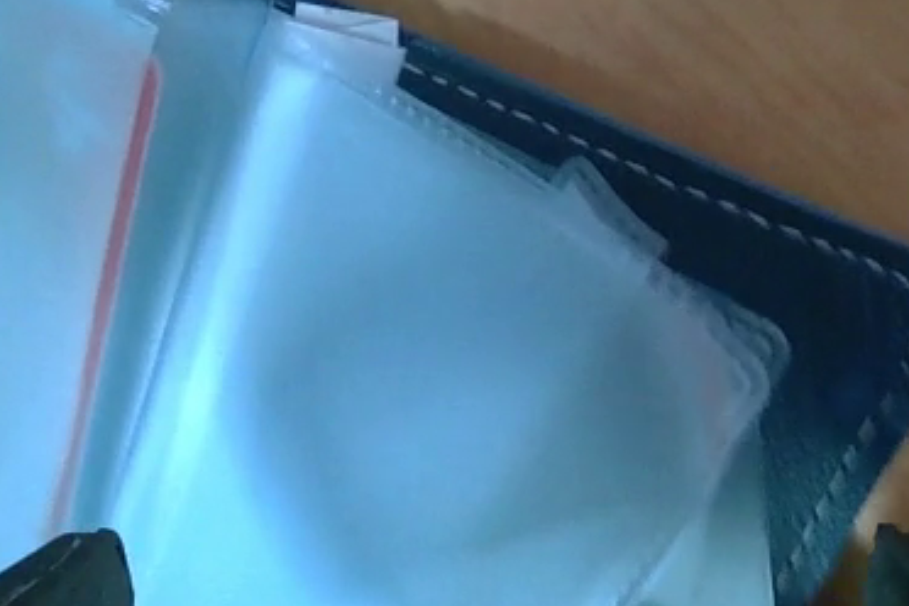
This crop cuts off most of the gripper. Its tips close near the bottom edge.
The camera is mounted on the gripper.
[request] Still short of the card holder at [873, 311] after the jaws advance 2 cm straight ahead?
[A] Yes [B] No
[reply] B
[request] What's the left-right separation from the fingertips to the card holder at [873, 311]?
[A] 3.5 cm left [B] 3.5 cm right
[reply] B
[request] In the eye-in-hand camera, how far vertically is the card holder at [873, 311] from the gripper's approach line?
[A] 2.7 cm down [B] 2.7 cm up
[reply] B
